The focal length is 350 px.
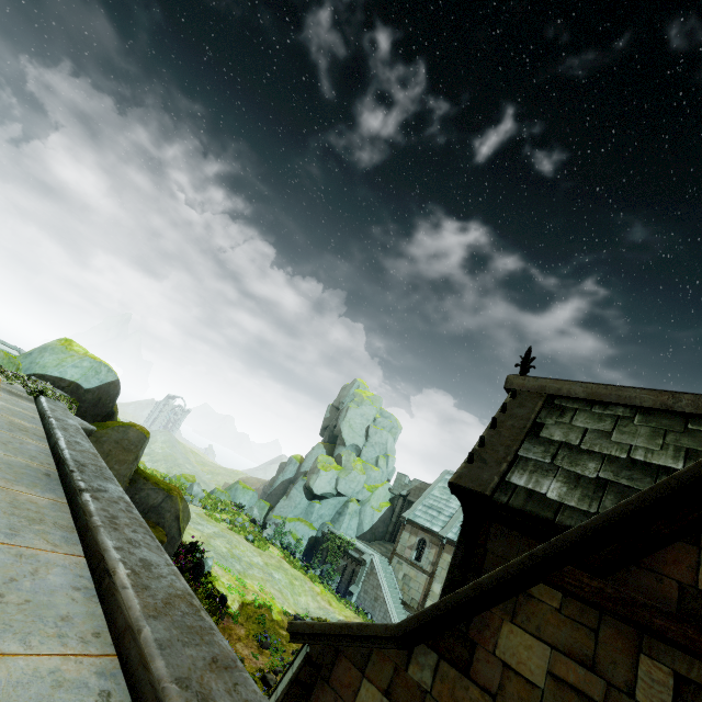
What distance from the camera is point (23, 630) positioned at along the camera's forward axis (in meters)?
2.08

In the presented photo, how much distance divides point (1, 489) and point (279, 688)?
536 cm

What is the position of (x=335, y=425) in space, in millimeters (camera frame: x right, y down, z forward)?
(-1981, 9222, 43719)

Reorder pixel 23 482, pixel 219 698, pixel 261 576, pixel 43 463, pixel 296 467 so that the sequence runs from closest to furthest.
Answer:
pixel 219 698
pixel 23 482
pixel 43 463
pixel 261 576
pixel 296 467

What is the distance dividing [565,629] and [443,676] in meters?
1.74

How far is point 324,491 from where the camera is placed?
35.5m

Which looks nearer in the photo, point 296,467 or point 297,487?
point 297,487

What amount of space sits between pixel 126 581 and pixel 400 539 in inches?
1284

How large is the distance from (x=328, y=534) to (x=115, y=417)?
77.7 ft

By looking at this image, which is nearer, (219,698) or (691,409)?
(219,698)

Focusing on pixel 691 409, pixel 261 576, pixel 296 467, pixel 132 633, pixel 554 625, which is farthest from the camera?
pixel 296 467

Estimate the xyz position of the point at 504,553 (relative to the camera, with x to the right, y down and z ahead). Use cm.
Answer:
(251, 332, 575)

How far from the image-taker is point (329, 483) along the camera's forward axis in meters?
35.9

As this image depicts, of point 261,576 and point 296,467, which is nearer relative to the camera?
point 261,576

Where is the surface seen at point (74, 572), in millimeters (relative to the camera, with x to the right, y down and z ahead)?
(-2269, 1810, 2875)

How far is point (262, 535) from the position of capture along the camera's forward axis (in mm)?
28547

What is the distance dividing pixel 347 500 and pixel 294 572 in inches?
441

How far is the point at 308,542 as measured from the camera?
3400 cm

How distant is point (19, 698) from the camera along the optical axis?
66.4 inches

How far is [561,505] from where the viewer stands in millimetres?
5523

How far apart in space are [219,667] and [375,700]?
427cm

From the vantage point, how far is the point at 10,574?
2.49m

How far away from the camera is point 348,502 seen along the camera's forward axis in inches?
1407
